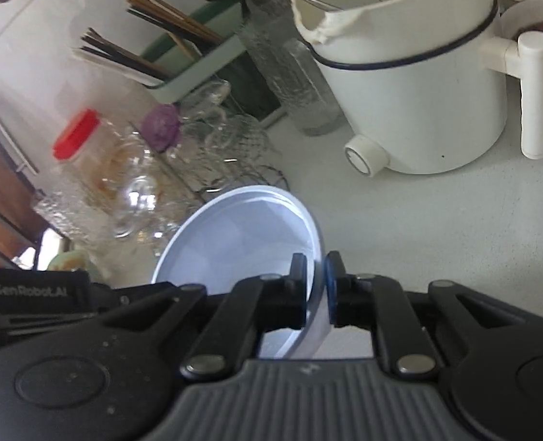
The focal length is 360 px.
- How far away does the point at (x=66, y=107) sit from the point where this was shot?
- 18.3 inches
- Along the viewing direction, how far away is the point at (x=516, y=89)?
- 11.4 inches
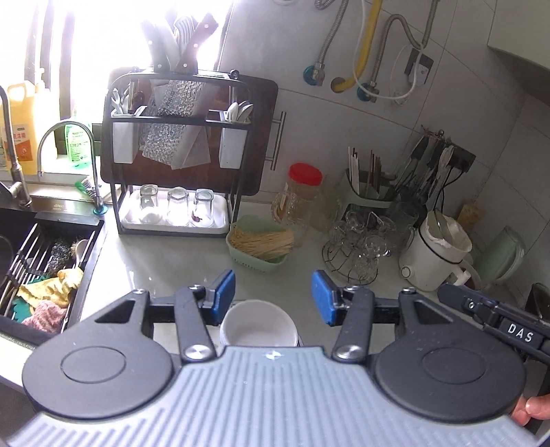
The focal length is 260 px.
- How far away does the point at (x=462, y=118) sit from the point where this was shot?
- 28.2 inches
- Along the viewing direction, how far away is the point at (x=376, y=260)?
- 22.9 inches
